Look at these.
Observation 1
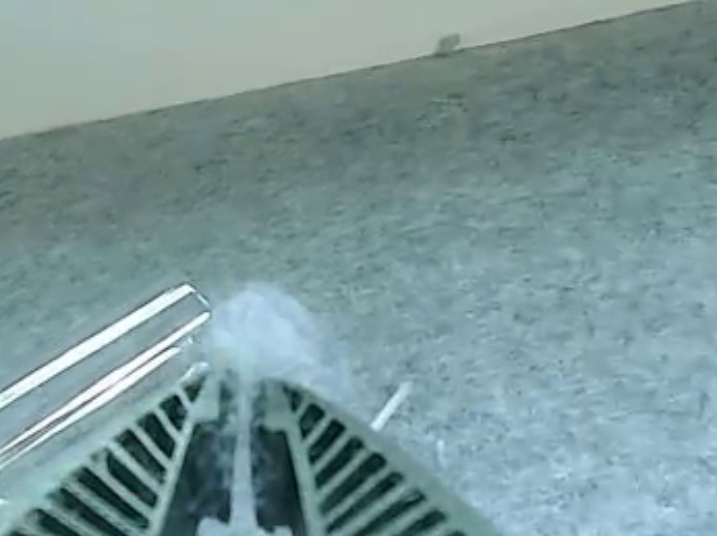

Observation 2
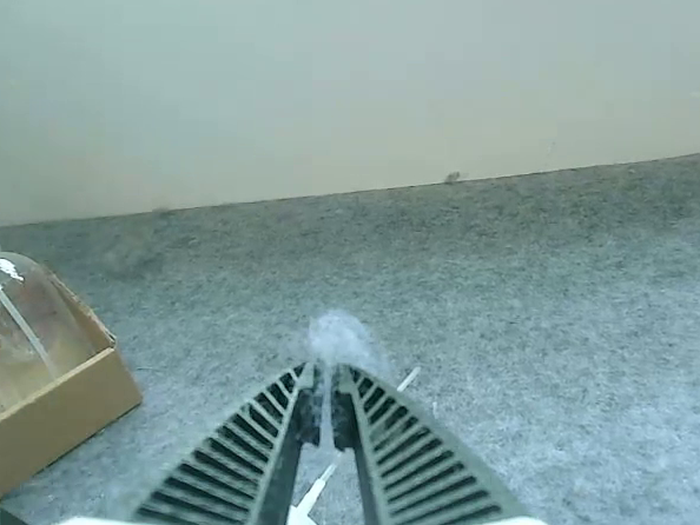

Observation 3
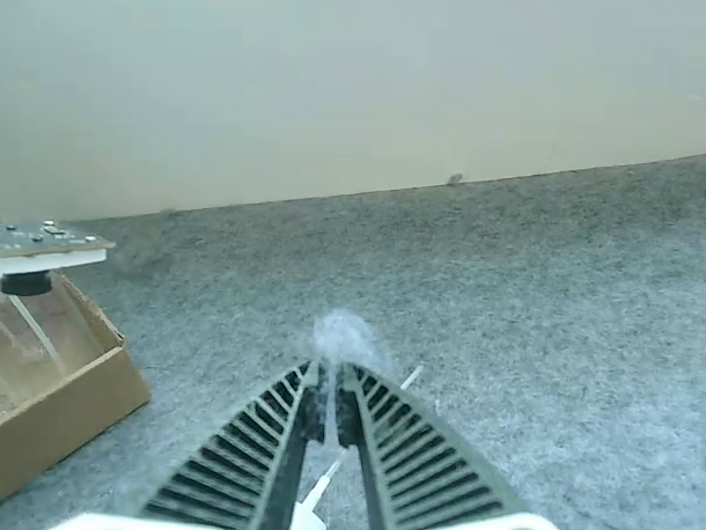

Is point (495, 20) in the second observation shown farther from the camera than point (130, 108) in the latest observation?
nope

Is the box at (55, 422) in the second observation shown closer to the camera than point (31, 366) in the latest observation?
yep

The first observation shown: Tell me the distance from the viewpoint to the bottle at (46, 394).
~32.0 centimeters

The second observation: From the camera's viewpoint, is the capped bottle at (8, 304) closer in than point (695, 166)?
yep

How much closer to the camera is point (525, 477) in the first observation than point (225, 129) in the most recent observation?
19.9 centimeters

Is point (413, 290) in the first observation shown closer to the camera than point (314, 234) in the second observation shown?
yep

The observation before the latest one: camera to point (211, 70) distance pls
~42.6 centimeters

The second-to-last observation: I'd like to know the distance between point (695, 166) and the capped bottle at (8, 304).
~46.0 centimeters

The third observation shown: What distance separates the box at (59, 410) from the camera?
~26.1 centimeters

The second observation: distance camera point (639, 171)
~40.9 centimeters

